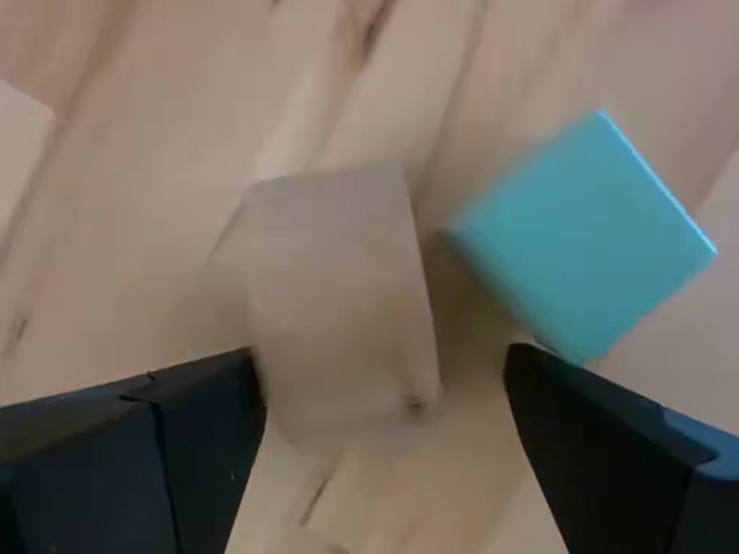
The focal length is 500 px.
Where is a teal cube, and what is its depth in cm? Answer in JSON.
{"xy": [581, 243], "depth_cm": 7.7}
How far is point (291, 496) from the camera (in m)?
0.114
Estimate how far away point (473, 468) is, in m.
0.111
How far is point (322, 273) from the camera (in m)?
0.090
